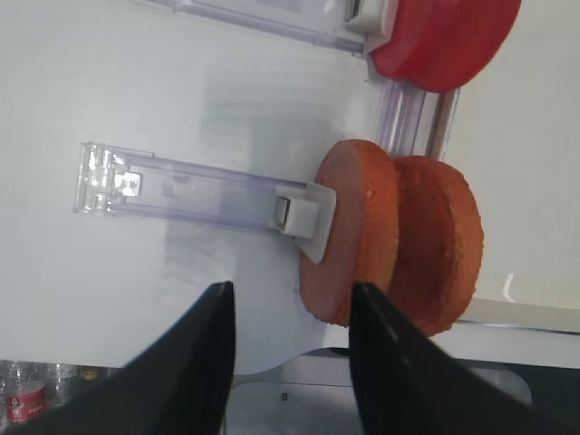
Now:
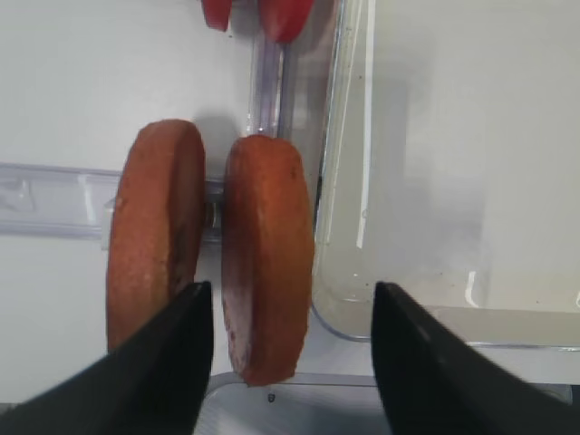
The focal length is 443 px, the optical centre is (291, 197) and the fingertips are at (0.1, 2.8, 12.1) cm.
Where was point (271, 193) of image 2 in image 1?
[454, 195]
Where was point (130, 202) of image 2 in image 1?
[376, 194]
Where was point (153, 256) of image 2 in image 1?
[394, 231]
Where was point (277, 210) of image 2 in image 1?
[461, 207]
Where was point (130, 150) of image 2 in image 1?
[361, 158]
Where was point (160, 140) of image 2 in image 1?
[378, 153]
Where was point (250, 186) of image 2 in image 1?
[433, 189]
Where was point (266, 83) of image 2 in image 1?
[388, 119]
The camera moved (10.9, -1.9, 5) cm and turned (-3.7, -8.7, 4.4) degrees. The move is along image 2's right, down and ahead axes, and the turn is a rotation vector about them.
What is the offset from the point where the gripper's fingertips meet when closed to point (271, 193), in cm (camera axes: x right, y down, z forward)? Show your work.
Match in image 1: (454, 195)
Lens distortion: small
With the camera's turn undone = (454, 195) rotated by (3.7, 8.7, -4.4) degrees = (534, 149)
Disparity in x = 534 - 271 = 263 px
Pixels from centre = 534 - 291 = 243 px
Depth = (focal length × move right - pixels from centre × move ahead) / disparity = (443 × 10.9 - 243 × 5) / 263 = (4828.7 - 1215) / 263 = 3613.7 / 263 = 13.7 cm
Right of the camera = (x - centre x) × depth / focal length = (271 - 291) × 13.7 / 443 = -0.6 cm
Down from the camera = (y - centre y) × depth / focal length = (193 - 197) × 13.7 / 443 = -0.1 cm
From the fingertips = (right, down, depth) - fingertips = (-0.6, -0.1, 13.7) - (0.1, 2.8, 12.1) = (-0.7, -2.9, 1.6) cm
Between the fingers? no
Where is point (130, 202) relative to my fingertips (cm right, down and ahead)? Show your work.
Match in image 1: (376, 194)
Lens distortion: small
With the camera's turn undone = (376, 194) rotated by (3.7, 8.7, -4.4) degrees = (447, 155)
Disparity in x = 447 - 130 = 317 px
Pixels from centre = 447 - 291 = 156 px
Depth = (focal length × move right - pixels from centre × move ahead) / disparity = (443 × 10.9 - 156 × 5) / 317 = (4828.7 - 780) / 317 = 4048.7 / 317 = 12.8 cm
Right of the camera = (x - centre x) × depth / focal length = (130 - 291) × 12.8 / 443 = -4.7 cm
Down from the camera = (y - centre y) × depth / focal length = (202 - 197) × 12.8 / 443 = 0.1 cm
From the fingertips = (right, down, depth) - fingertips = (-4.7, 0.1, 12.8) - (0.1, 2.8, 12.1) = (-4.8, -2.7, 0.7) cm
Between the fingers? no
